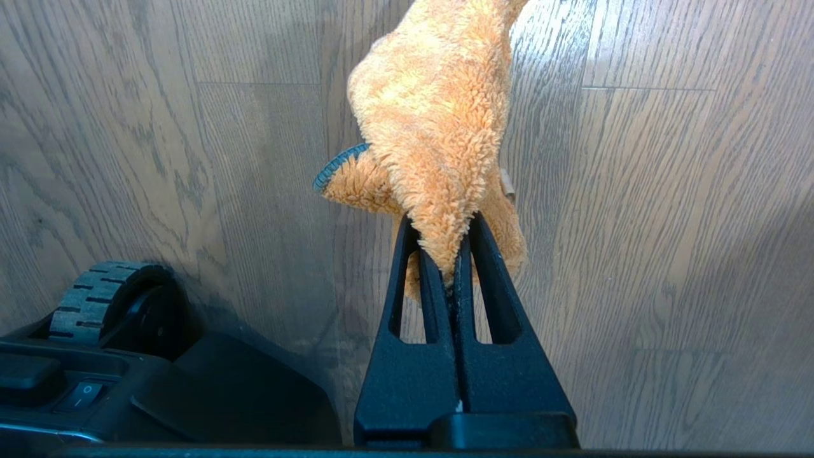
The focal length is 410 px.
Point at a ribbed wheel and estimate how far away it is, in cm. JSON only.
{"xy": [94, 303], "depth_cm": 39.4}
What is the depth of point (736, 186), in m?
0.41
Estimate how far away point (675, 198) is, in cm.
41.8
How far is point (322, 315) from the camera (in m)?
0.50
